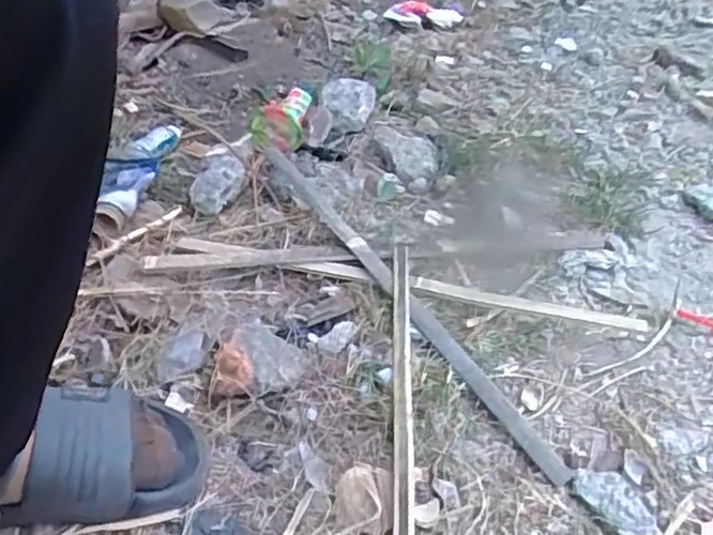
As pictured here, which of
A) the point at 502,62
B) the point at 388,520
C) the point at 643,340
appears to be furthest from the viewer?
the point at 502,62

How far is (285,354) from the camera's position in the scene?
0.613 m

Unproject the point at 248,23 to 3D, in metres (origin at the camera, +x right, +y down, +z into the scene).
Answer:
(-0.195, -0.444, 1.174)

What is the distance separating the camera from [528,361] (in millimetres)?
635

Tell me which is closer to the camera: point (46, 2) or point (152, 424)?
point (46, 2)

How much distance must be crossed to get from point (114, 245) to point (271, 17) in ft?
1.967

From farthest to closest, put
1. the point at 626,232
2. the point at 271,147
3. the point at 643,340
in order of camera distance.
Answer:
the point at 271,147
the point at 626,232
the point at 643,340

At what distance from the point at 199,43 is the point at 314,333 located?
65.1 cm

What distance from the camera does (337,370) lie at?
1.958 ft

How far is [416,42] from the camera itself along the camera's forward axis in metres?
1.182

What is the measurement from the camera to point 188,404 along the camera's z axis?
587mm

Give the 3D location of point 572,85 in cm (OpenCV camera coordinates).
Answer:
(36.0, -30.5, 108.0)

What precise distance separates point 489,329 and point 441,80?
0.522 metres

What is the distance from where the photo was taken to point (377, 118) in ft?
3.108

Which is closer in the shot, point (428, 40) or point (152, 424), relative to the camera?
point (152, 424)

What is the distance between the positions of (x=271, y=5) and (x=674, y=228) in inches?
32.74

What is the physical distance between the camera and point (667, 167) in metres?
0.910

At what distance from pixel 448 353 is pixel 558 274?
186 millimetres

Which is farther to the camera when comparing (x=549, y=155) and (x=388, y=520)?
(x=549, y=155)

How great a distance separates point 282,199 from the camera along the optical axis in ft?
2.724

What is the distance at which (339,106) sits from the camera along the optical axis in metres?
0.929

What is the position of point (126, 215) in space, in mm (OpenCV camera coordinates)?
(-263, -60, 742)

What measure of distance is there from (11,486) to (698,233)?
0.773m
